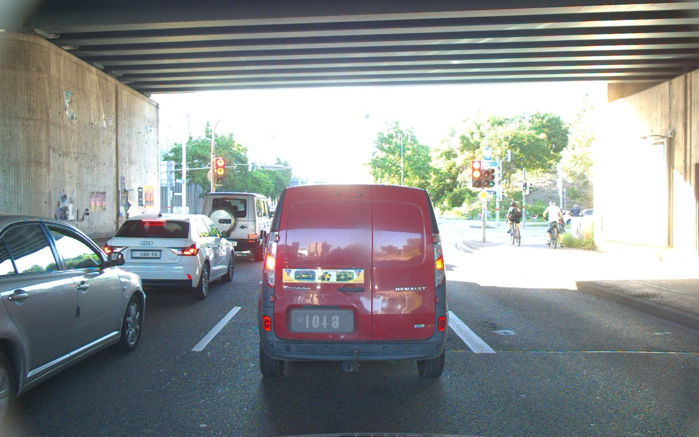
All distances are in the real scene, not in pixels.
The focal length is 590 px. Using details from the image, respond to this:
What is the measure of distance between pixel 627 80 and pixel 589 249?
211 inches

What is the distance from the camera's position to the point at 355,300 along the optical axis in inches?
198

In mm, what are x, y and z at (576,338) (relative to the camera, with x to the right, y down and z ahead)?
(2760, 1471, 7319)

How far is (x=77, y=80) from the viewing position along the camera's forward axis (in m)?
13.9

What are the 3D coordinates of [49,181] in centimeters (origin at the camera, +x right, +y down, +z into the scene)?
(-651, -69, 1251)

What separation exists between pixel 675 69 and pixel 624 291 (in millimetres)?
9349

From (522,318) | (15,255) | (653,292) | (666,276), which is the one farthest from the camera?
(666,276)

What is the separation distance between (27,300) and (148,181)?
50.8ft

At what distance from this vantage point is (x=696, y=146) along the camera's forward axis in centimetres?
1438

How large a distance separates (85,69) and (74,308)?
1119 centimetres

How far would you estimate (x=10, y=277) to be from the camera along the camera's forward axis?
15.3ft

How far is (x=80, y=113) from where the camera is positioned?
14.0 m

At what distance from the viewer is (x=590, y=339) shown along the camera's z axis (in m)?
7.29

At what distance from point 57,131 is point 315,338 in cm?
1036

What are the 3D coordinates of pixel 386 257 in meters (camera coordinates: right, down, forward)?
(0.27, 0.35, 5.09)

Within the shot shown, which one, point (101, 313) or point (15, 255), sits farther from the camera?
point (101, 313)

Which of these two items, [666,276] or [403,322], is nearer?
[403,322]

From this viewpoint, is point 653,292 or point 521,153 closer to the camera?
point 653,292

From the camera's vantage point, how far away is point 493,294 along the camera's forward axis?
1111 centimetres

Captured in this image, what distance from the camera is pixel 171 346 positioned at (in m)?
6.74

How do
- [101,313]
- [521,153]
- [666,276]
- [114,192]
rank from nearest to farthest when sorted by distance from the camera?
[101,313] → [666,276] → [114,192] → [521,153]

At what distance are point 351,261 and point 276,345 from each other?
0.94m

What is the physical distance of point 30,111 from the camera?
39.7 feet
